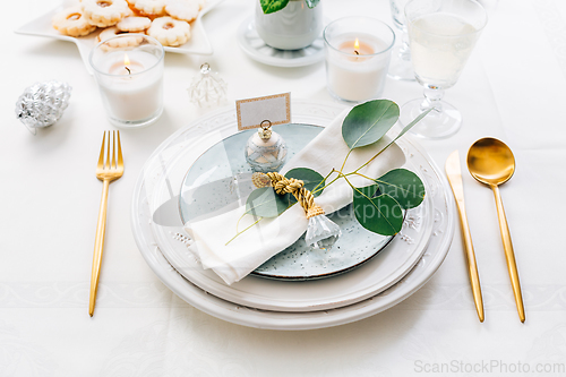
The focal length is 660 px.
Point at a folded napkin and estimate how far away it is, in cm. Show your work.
Pixel: (291, 217)
Edges: (203, 265), (386, 138)
Span in the image = √((386 - 203)² + (265 - 138)²) = 223 px
Real span ≈ 18.6 cm
Distance from the camera = focal length · real span / span in the image = 660 · 18.6 / 223 = 55.0 cm
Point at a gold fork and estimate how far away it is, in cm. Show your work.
Pixel: (104, 177)
Edges: (91, 315), (113, 131)
Span in the image = √((113 - 91)² + (315 - 131)²) = 185 px
Real span ≈ 18.6 cm
Distance from the camera = focal length · real span / span in the image = 660 · 18.6 / 185 = 66.4 cm
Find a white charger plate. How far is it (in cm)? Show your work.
Pixel: (277, 317)
Edges: (133, 222), (447, 249)
Span in the image = √((447 - 133)² + (249 - 222)²) = 315 px
Real span ≈ 26.5 cm
Distance from the camera = focal length · real span / span in the image = 660 · 26.5 / 315 = 55.5 cm
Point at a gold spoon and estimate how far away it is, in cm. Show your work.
Pixel: (497, 173)
Edges: (486, 137), (524, 320)
Span in the image = √((524 - 486)² + (320 - 137)²) = 187 px
Real span ≈ 18.8 cm
Distance from the camera = focal length · real span / span in the image = 660 · 18.8 / 187 = 66.4 cm
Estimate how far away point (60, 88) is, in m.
0.72
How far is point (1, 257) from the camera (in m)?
0.60
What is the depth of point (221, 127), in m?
0.68
